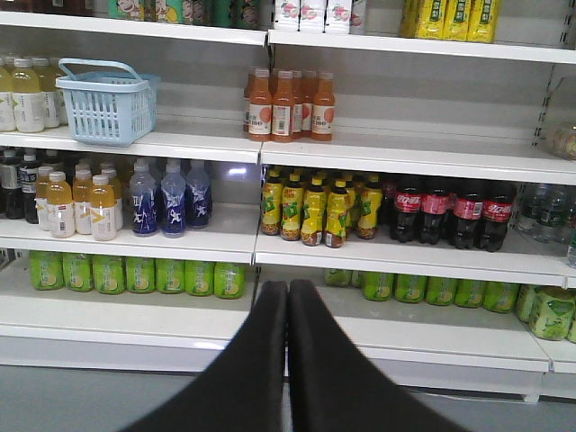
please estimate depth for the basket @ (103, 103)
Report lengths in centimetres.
Roughly 107.4 centimetres
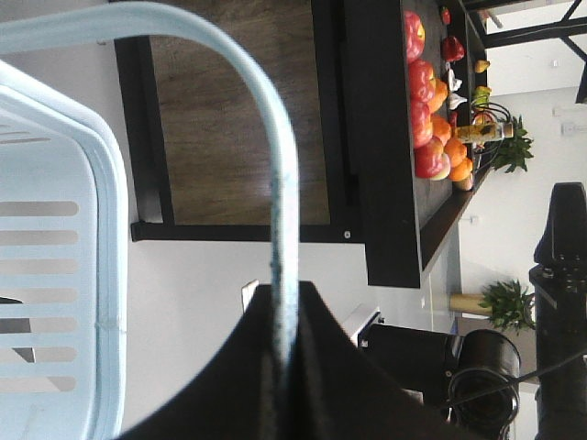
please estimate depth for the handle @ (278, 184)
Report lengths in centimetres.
Roughly 10.4 centimetres
